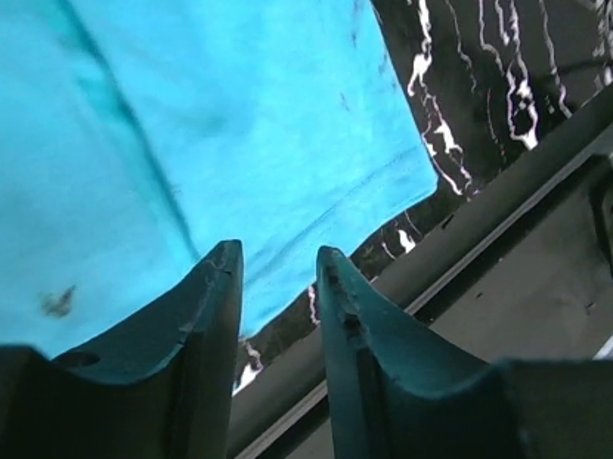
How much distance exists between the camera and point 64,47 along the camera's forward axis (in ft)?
0.585

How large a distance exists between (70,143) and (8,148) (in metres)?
0.019

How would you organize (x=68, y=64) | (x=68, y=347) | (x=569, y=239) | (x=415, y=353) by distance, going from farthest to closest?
(x=569, y=239) > (x=68, y=347) > (x=68, y=64) > (x=415, y=353)

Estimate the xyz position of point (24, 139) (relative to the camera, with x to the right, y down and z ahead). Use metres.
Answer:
(-0.090, -0.029, 0.178)

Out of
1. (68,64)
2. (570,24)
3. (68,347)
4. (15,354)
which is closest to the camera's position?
(15,354)

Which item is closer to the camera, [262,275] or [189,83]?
[189,83]

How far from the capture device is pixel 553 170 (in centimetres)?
35.4

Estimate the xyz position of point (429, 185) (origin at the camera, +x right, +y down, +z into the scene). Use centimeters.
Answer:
(6.0, -2.2, 28.5)

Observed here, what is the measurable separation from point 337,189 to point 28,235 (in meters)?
0.124

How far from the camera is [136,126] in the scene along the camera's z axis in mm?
197

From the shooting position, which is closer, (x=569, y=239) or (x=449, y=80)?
(x=449, y=80)

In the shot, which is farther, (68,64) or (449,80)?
(449,80)

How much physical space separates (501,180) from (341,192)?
11.8 centimetres

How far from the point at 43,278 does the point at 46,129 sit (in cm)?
5.0

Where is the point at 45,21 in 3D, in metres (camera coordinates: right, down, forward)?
(-0.082, -0.066, 0.174)

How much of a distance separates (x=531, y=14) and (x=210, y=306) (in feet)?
0.929

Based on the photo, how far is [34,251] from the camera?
0.615 ft

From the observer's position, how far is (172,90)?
0.200 meters

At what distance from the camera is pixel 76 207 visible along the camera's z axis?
0.626 ft

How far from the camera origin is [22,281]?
0.187 m

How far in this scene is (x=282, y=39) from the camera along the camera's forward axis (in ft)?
0.728

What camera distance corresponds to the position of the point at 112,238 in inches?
7.85

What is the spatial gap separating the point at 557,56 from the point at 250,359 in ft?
0.797
